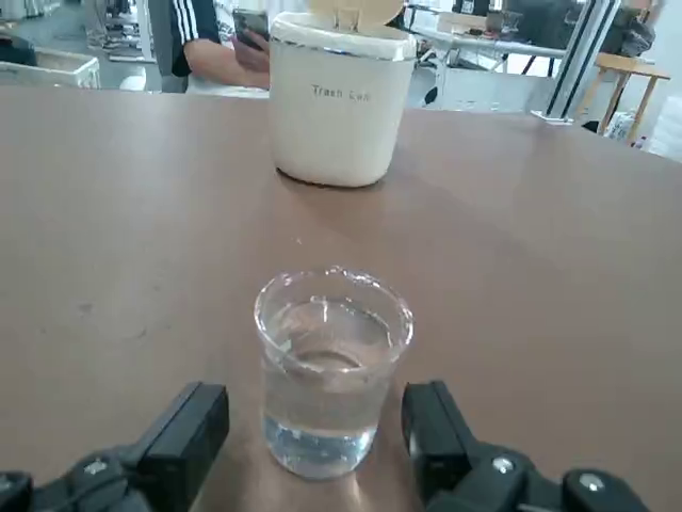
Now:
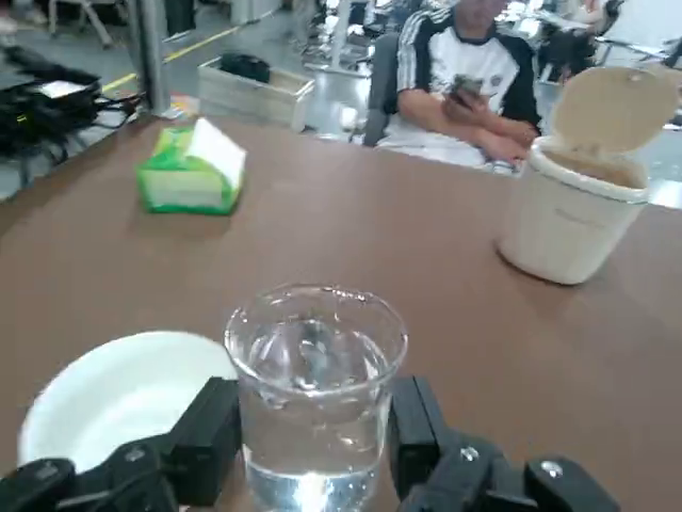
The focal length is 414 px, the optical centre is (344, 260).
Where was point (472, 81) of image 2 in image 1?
[254, 16]
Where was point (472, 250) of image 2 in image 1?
[246, 172]
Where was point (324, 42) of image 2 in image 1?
[131, 32]
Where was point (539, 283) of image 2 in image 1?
[330, 191]
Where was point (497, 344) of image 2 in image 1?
[264, 267]
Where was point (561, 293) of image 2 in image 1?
[360, 198]
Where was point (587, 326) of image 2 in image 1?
[386, 224]
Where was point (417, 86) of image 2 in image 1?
[201, 36]
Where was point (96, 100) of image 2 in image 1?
out of view
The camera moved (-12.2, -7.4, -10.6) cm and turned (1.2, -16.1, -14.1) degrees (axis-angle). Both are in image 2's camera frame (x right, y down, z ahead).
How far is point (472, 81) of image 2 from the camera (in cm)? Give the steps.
Match in image 1: (254, 16)
Lens distortion: small
Without the rotation = (254, 16) rotated by (-1.2, 16.1, 14.1) degrees = (431, 28)
Disparity in y = 28 - 81 = -53 px
Pixels from centre = 28 - 260 = -232 px
Depth = (focal length * move down - pixels from centre * move ahead) / disparity = (414 * (-7.4) - (-232) * (-10.6)) / (-53) = (-3063.6 - 2459.2) / (-53) = -5522.8 / (-53) = 104.2 cm
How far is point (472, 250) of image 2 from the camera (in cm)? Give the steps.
Match in image 1: (246, 172)
Lens distortion: small
Without the rotation = (246, 172) rotated by (-1.2, 16.1, 14.1) degrees = (386, 176)
Disparity in x = 386 - 472 = -86 px
Pixels from centre = 386 - 344 = 42 px
Depth = (focal length * move right - pixels from centre * move ahead) / disparity = (414 * (-12.2) - 42 * (-10.6)) / (-86) = (-5050.8 - (-445.2)) / (-86) = -4605.6 / (-86) = 53.6 cm
